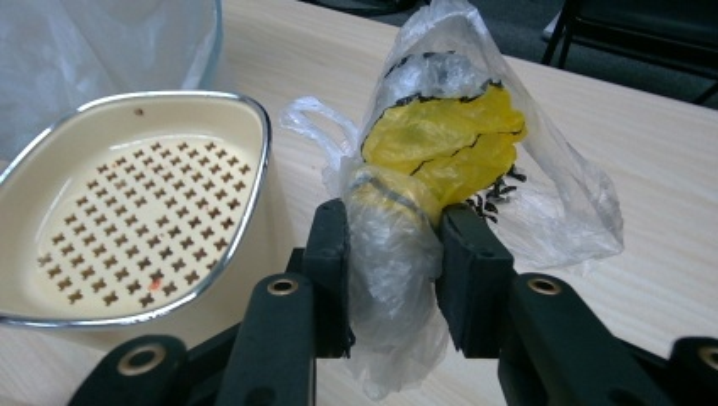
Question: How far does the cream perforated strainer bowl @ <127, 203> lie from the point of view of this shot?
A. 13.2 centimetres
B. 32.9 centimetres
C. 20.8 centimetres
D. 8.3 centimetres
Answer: C.

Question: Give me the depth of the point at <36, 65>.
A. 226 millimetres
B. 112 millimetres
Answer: A.

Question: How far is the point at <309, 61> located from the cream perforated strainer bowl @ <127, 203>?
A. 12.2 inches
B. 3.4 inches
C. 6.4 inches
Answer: A.

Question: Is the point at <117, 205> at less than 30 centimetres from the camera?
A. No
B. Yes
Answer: B.

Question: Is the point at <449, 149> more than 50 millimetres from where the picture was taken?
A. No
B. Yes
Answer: B.

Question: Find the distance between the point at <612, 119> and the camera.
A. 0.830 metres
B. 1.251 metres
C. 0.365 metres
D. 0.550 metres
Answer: C.

